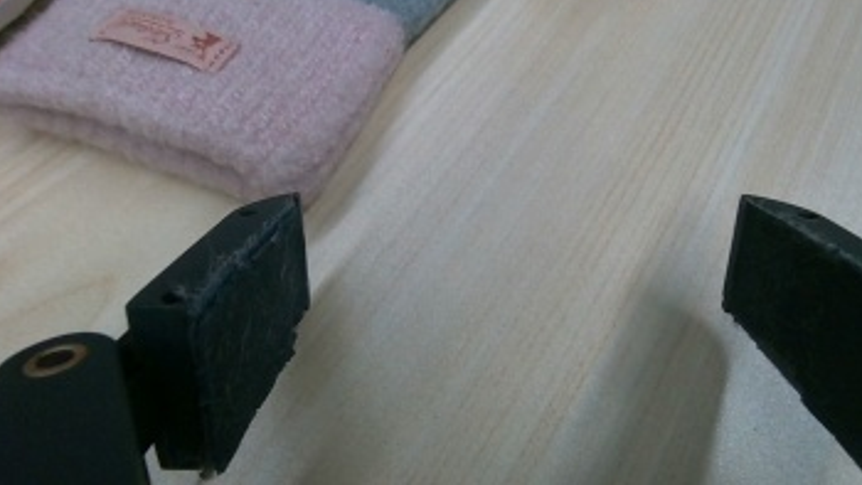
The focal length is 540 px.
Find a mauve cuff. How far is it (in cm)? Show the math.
Position in the image: (195, 67)
Edges: (51, 10), (366, 115)
Span in the image = √((366 − 51)² + (115 − 10)²) = 332 px
Physical span ≈ 7.4 cm
Depth = focal length × physical span ÷ span in the image = 540 × 7.4 ÷ 332 = 12.0 cm
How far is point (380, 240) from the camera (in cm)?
11.3
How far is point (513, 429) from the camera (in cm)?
9.5
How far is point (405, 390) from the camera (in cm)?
9.8
